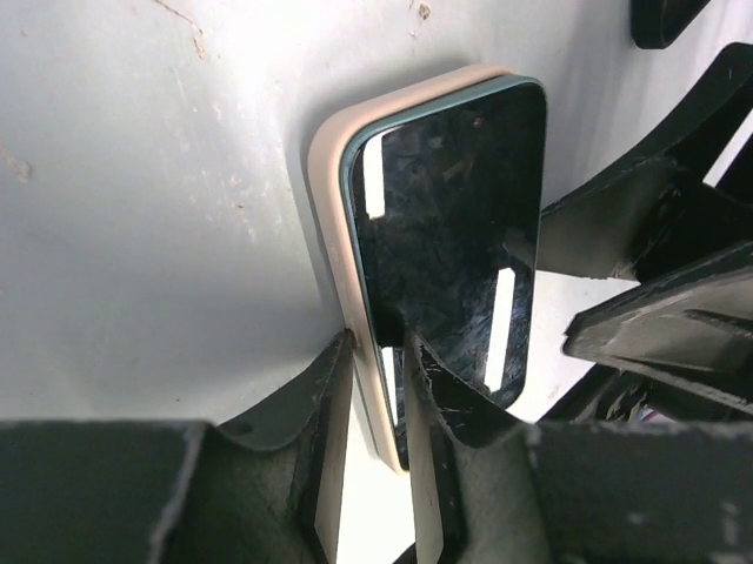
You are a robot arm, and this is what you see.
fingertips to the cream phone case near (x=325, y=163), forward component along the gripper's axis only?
12 mm
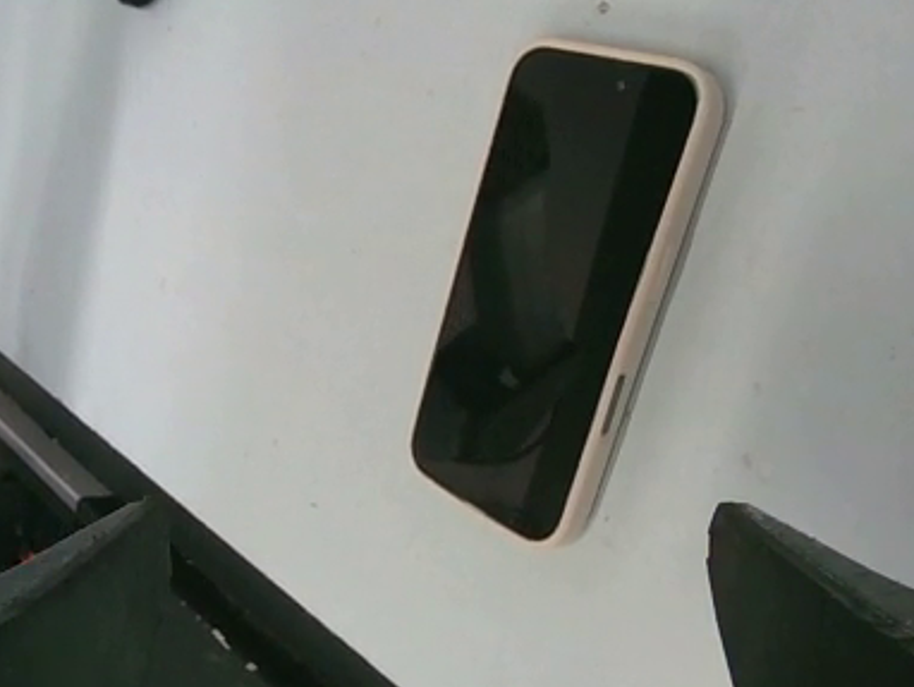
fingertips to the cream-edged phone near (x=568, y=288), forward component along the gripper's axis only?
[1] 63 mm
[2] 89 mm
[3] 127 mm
3
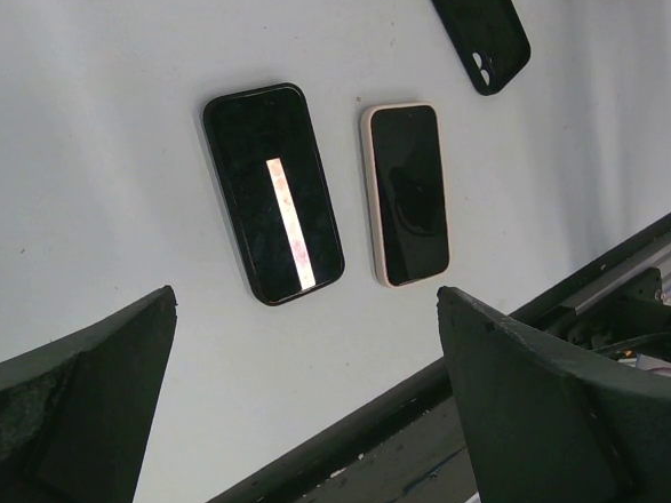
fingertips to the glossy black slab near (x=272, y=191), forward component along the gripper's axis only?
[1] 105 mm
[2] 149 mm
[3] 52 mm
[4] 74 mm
2
